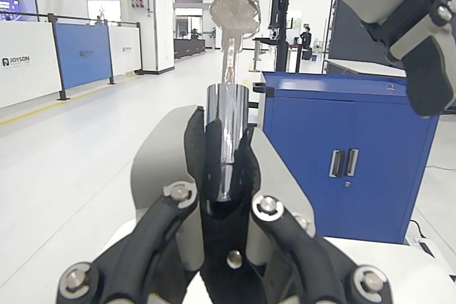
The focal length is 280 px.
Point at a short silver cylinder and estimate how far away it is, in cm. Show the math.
Pixel: (225, 100)
Opposite edges: (223, 202), (228, 83)
Apparent size = √((228 - 223)² + (202 - 83)²) = 119 px
Real size ≈ 4.9 cm
Depth = focal length × real size / apparent size = 280 × 4.9 / 119 = 11.5 cm
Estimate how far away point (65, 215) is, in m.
1.53
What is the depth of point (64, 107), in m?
3.75
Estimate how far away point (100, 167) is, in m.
2.11
